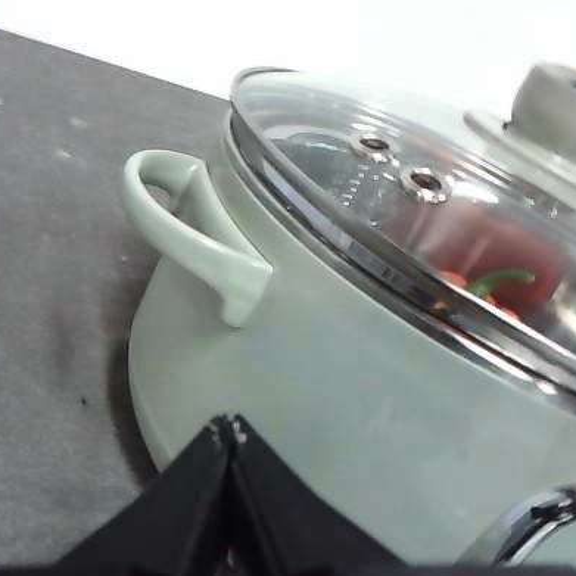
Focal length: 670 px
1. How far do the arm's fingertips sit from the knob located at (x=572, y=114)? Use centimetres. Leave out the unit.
18.1
